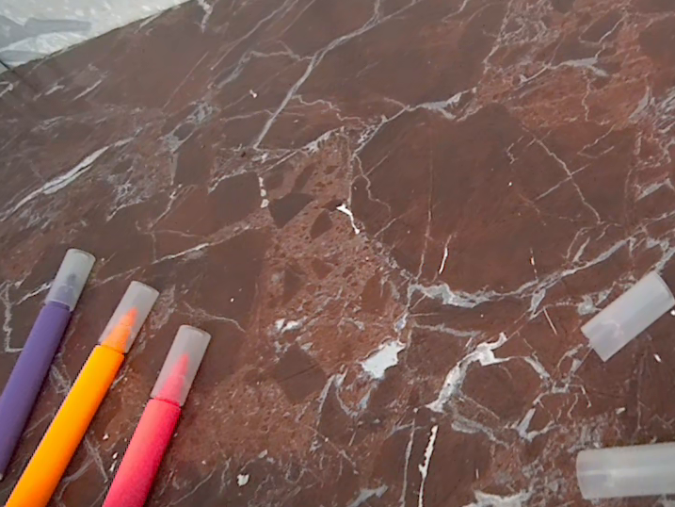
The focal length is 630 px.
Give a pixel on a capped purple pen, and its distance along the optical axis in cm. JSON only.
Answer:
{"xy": [32, 375], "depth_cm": 43.0}

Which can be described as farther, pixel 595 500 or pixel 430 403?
pixel 430 403

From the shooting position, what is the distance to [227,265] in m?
0.399

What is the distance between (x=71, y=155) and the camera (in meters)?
0.591

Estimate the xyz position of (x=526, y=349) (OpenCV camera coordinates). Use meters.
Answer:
(0.078, 0.037, 0.254)

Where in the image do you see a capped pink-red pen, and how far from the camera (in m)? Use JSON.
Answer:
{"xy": [121, 488], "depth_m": 0.331}

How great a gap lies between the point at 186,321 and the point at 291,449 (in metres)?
0.118

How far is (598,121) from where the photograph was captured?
0.292 meters

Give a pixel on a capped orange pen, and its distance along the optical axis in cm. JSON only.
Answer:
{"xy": [70, 432], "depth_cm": 38.1}

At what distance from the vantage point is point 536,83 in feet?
1.084

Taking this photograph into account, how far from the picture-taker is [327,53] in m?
0.466

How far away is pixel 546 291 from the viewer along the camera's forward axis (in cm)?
26.2

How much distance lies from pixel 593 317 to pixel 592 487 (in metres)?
0.067

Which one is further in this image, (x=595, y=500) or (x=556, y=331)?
(x=556, y=331)

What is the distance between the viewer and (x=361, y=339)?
31.0cm

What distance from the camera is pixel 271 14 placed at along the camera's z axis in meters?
0.541

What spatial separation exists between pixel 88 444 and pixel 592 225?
0.281 meters

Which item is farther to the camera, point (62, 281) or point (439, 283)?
point (62, 281)

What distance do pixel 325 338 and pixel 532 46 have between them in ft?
0.621

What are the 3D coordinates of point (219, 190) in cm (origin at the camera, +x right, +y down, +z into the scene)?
(-6.8, -3.7, 44.4)
